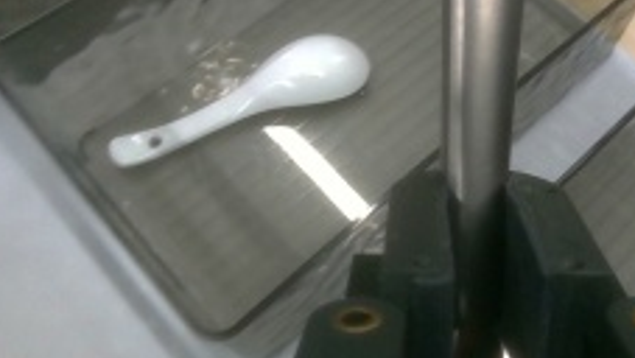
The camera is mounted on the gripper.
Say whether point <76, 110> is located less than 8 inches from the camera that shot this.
No
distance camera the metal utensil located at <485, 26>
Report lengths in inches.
3.4 inches
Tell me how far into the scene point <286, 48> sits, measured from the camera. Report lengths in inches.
12.5 inches
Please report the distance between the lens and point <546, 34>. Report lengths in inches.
12.9 inches
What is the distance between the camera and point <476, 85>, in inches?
3.4 inches
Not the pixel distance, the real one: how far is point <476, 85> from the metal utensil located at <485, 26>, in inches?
0.3 inches
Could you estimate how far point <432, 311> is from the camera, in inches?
2.8 inches
